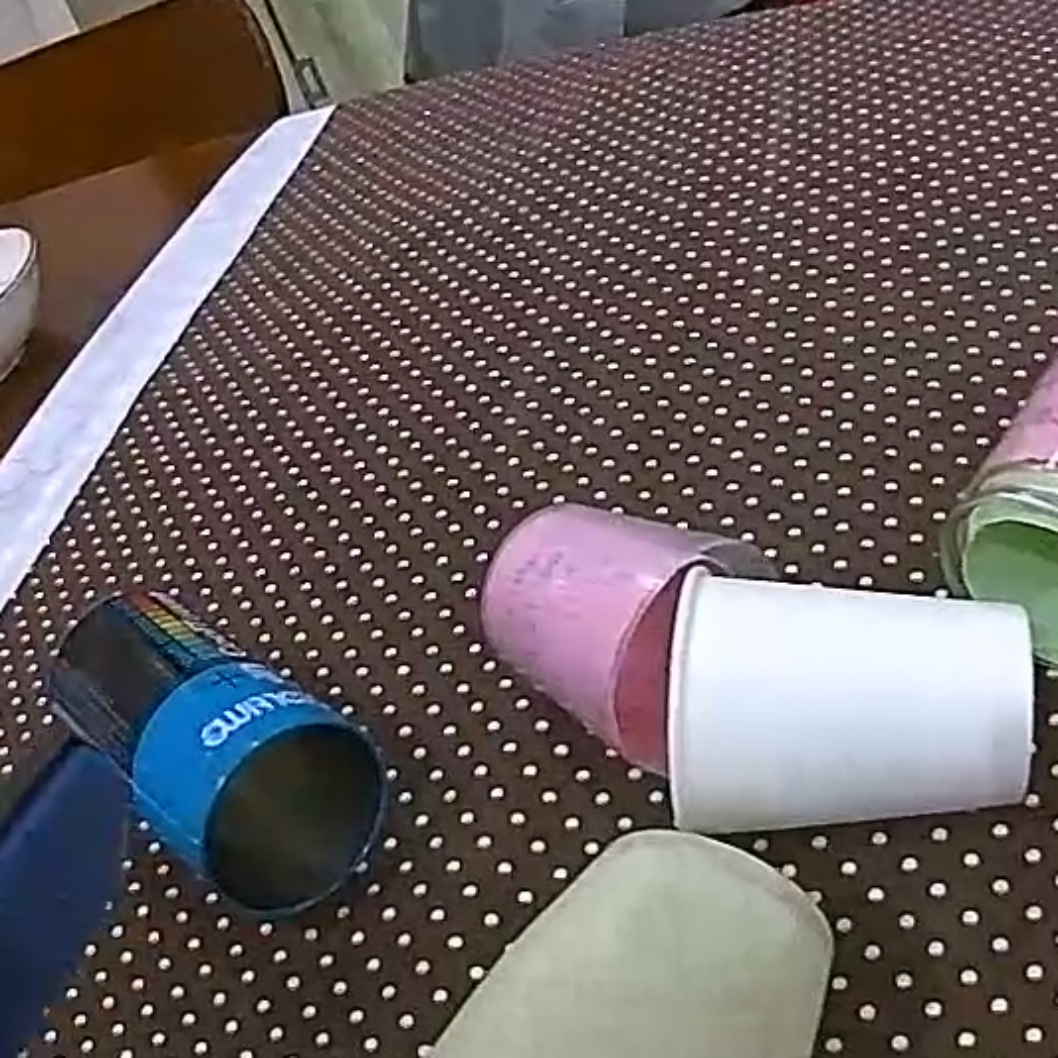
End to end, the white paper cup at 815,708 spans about 8.7 cm.
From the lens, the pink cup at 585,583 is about 33.2 cm away.
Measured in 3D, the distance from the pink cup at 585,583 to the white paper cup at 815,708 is 7.8 cm.
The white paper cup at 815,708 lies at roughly 28.3 cm from the camera.
